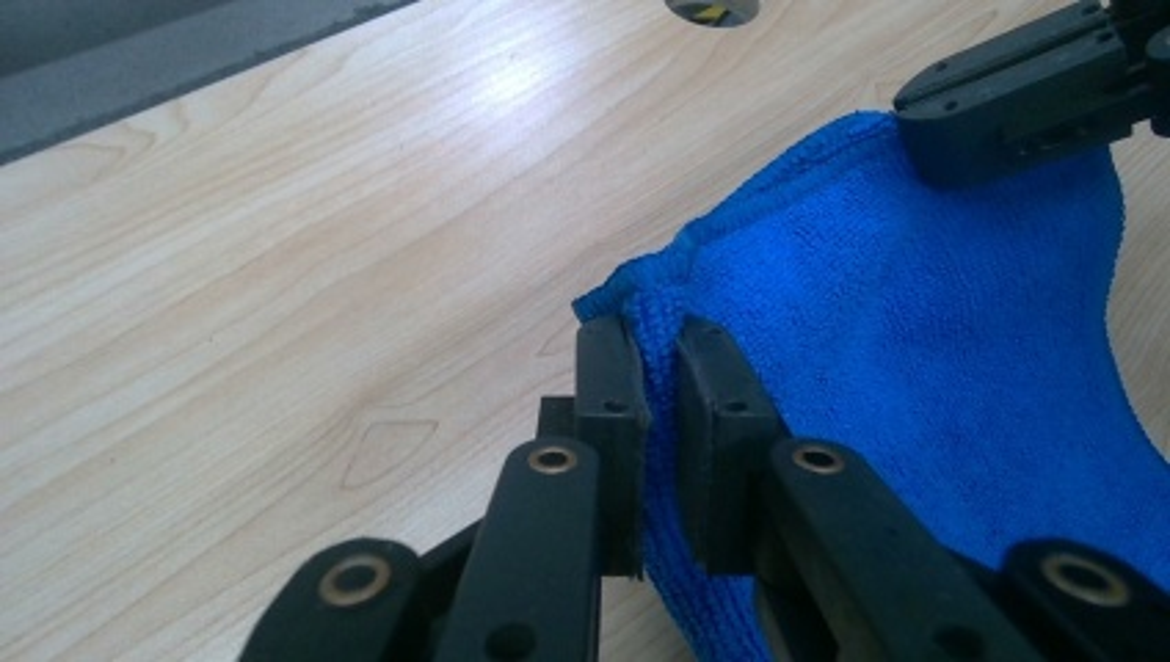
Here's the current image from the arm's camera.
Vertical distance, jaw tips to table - 6.8 centimetres.
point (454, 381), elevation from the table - 0.0 centimetres.
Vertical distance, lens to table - 16.9 centimetres.
